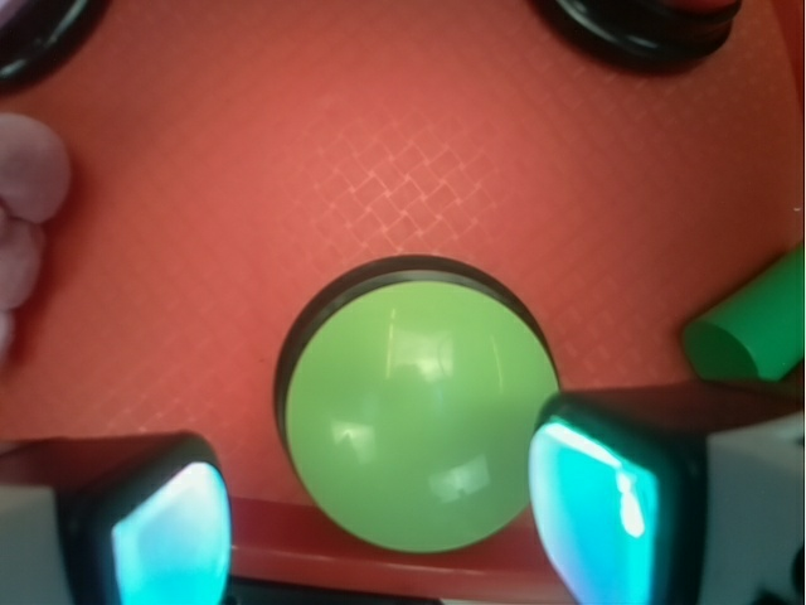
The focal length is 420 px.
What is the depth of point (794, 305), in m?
0.114
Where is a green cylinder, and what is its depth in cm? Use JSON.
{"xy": [748, 339], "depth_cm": 11.2}
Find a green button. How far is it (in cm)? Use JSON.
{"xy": [421, 387], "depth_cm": 10.5}
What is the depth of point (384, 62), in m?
0.135
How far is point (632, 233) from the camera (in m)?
0.136
